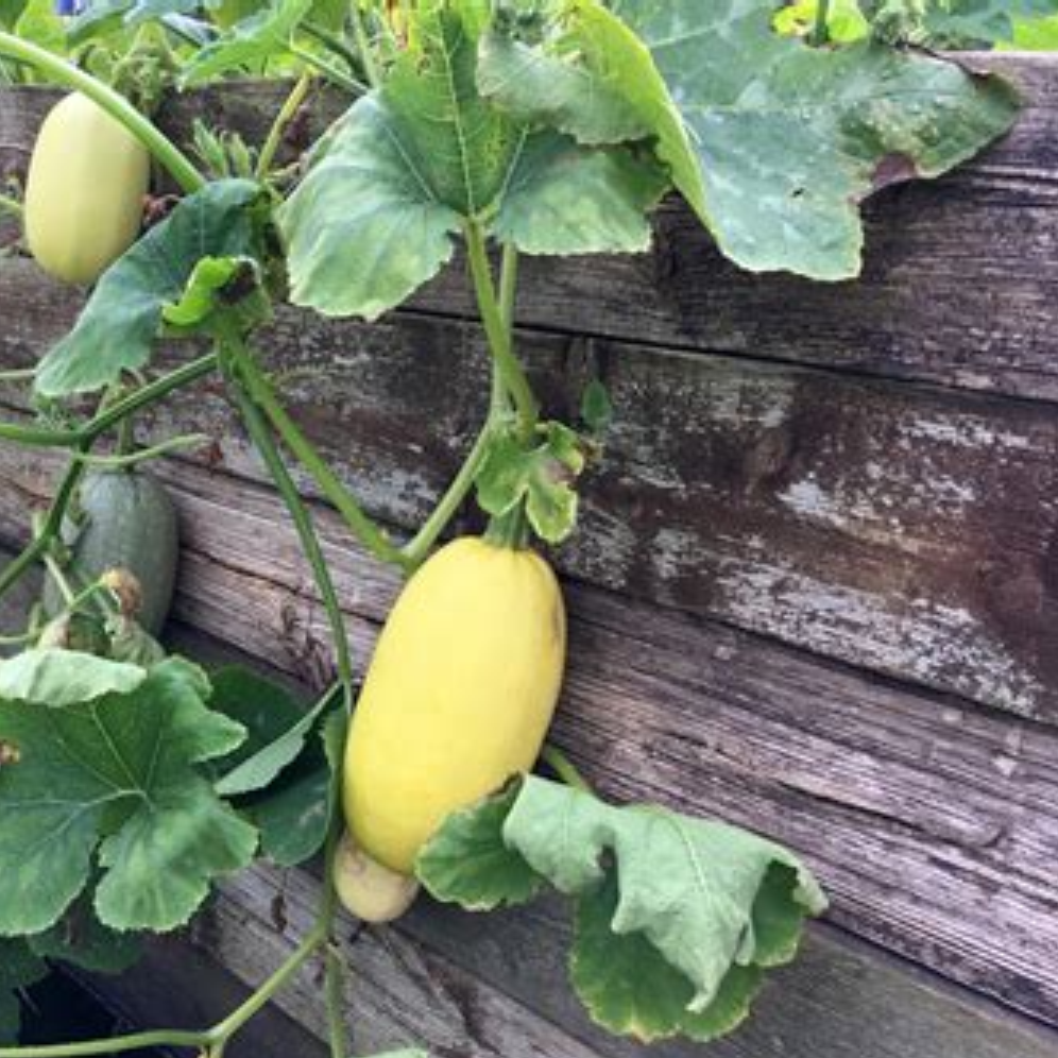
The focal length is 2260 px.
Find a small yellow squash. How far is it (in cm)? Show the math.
Pixel: (454, 696)
Opposite edges: (374, 858), (524, 549)
Size in pixels = √((524 - 374)² + (858 - 549)²) = 343 px
Physical size ≈ 21.2 cm
Depth = focal length · physical size / size in pixels = 2260 · 21.2 / 343 = 139.7 cm
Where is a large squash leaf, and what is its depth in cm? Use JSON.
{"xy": [94, 795], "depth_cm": 151.7}
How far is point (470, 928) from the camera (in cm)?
159.6
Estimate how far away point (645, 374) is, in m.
1.408
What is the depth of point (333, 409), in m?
1.639
